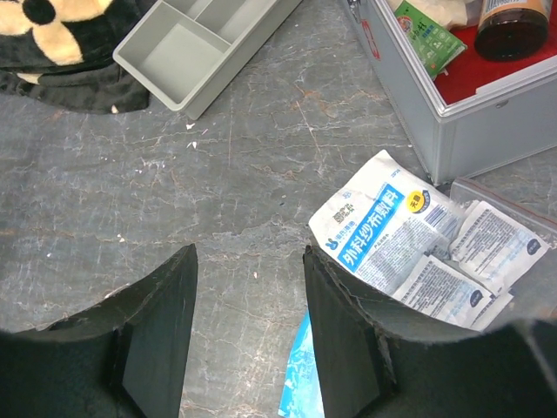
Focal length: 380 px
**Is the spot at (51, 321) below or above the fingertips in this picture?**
below

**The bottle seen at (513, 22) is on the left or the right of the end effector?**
right

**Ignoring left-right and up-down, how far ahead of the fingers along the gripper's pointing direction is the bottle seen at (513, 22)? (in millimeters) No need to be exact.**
186

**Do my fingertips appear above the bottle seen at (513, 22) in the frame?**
no

